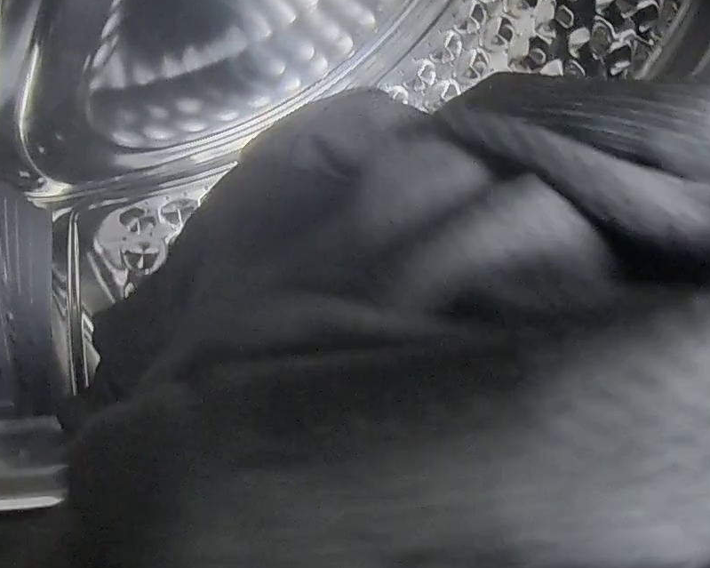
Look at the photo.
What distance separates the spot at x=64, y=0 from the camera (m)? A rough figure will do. It's 0.19m away.
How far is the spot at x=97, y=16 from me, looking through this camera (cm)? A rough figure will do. Roughly 21cm.
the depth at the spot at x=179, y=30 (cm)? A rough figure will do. It's roughly 24cm from the lens.
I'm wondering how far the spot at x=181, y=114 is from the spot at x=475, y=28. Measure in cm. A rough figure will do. It's about 20cm.
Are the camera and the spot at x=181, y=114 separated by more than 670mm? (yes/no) no
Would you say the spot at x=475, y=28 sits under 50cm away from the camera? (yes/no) yes
